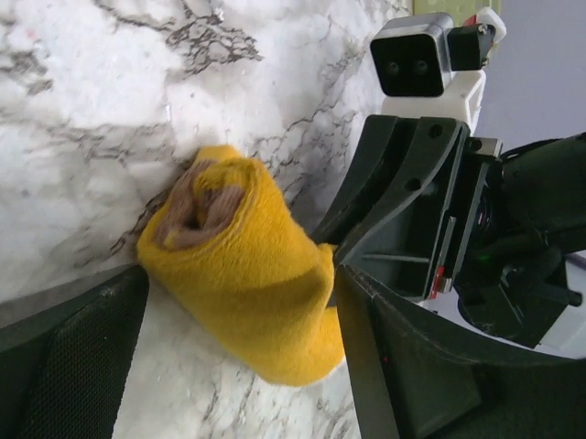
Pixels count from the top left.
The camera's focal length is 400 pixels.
- Which of the spot at (287, 133) and the spot at (65, 44) is the camera farther from?
= spot at (287, 133)
- Given 38cm, is the spot at (389, 269) nearer the camera than that? True or false?
= true
- Give the range difference of the spot at (522, 303) relative to the spot at (384, 229). Give it in centimeters. Digits only.
= 9.1
